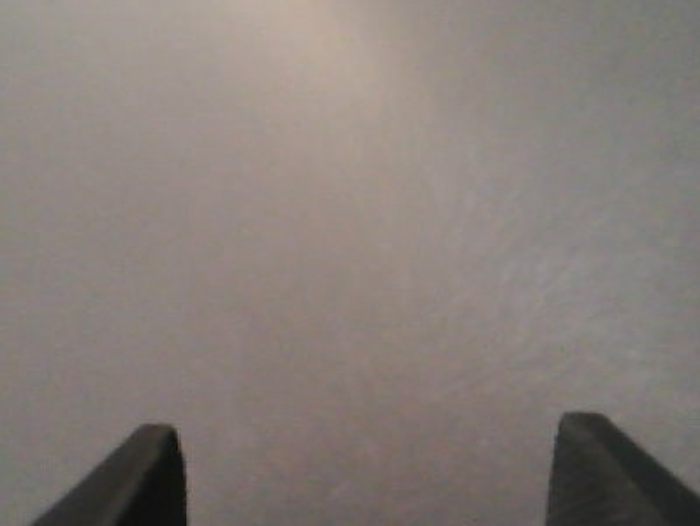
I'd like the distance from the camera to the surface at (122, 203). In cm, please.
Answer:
20.2 cm
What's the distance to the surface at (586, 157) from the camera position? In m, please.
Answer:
0.170 m
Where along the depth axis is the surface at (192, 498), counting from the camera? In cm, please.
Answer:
15.1 cm
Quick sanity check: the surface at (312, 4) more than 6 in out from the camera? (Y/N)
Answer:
Y
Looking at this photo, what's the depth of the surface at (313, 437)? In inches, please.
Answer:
6.1 in
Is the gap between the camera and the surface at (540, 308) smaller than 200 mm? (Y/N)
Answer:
Y
